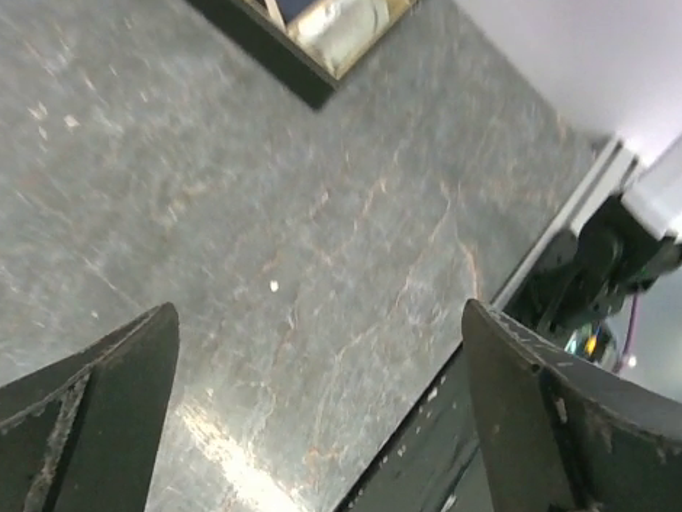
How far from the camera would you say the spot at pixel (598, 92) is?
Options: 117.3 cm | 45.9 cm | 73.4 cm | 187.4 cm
73.4 cm

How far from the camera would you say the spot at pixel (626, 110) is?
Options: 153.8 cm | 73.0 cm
73.0 cm

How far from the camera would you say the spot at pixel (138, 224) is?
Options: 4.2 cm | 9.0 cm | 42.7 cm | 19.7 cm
42.7 cm

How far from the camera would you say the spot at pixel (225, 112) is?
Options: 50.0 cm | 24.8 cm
50.0 cm

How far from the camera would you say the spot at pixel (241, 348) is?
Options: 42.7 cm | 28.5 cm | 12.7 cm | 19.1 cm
42.7 cm

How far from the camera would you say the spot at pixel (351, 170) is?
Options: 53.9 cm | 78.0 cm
53.9 cm

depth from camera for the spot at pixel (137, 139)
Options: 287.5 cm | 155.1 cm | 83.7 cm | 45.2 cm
45.2 cm

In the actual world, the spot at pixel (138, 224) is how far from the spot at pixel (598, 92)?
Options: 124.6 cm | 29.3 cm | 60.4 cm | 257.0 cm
60.4 cm

